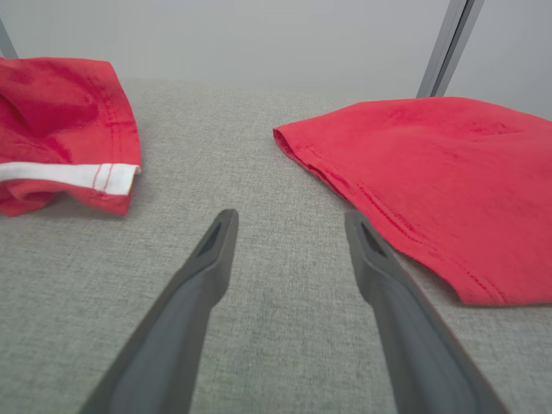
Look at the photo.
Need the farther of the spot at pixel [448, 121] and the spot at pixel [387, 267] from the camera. spot at pixel [448, 121]
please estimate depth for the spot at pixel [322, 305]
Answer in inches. 5.3
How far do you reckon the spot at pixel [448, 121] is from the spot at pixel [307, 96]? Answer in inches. 6.3
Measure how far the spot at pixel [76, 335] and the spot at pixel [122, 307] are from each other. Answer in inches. 0.8
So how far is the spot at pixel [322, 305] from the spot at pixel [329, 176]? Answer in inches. 3.5
